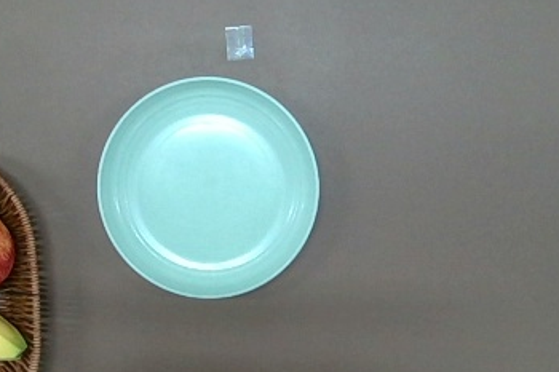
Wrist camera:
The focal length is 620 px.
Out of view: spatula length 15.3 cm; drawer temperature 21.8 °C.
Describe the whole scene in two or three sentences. An empty, pale aqua plate sits on a plain grey-brown surface, with a small, clear or whitish square scrap just above it. At the left edge, part of a brown woven basket is visible, holding something red and rounded and something yellow-green.
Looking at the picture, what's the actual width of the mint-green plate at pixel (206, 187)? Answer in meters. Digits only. 0.198
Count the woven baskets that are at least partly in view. There is one woven basket.
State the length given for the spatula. The spatula's length is given as 15.3 cm.
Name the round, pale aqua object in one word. Plate
